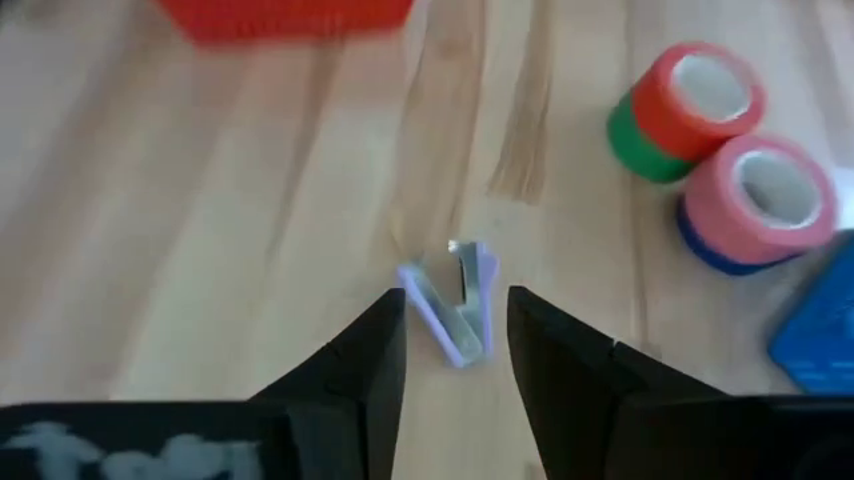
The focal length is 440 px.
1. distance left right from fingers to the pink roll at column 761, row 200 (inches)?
right 5.9
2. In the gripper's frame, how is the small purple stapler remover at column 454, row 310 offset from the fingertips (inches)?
right 0.1, down 1.7, forward 3.1
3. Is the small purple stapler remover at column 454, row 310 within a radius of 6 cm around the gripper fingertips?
No.
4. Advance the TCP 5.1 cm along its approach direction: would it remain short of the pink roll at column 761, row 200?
Yes.
